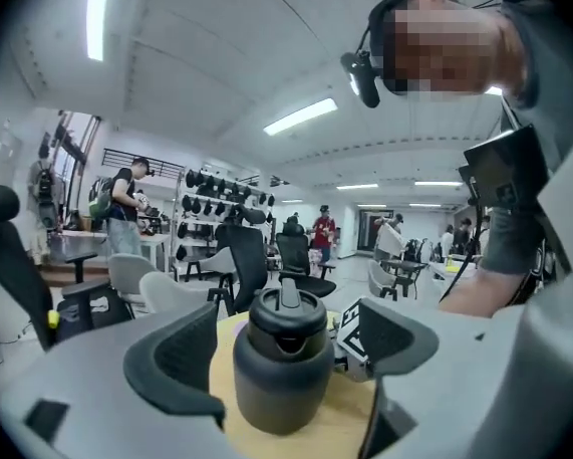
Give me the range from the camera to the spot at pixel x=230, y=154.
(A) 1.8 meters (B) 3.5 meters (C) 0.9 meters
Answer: B
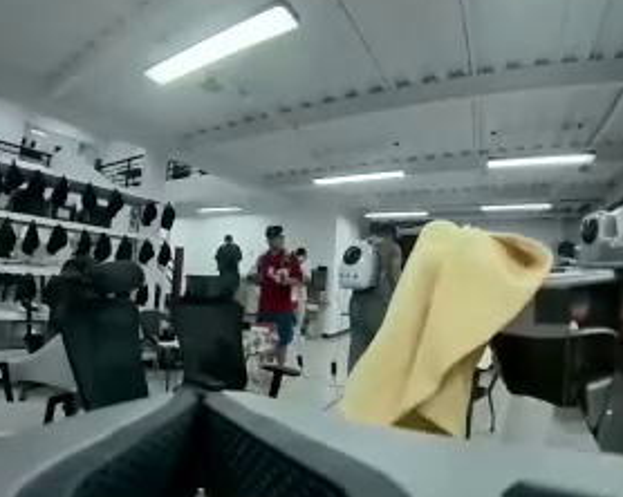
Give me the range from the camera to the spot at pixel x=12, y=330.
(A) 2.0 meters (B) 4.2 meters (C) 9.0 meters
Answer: A
